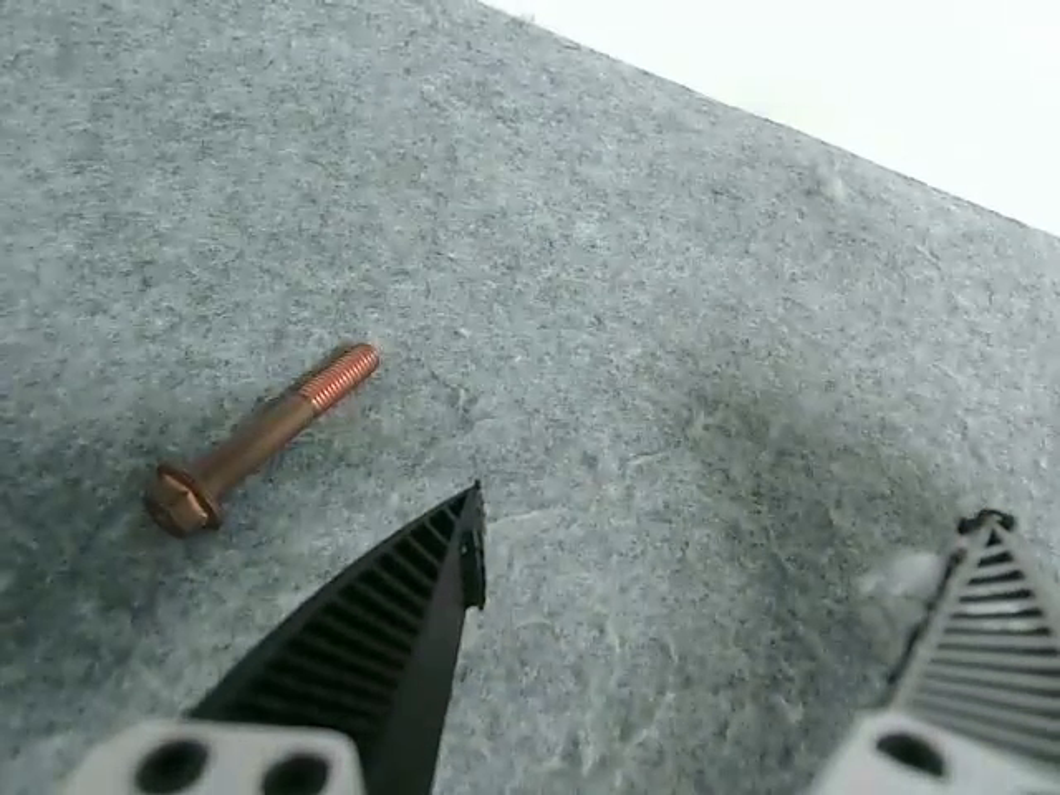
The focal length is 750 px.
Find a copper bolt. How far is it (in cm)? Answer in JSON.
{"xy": [255, 438], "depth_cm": 19.4}
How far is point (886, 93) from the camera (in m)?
0.355
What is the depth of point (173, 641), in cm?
17.4
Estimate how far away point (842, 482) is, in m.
0.271
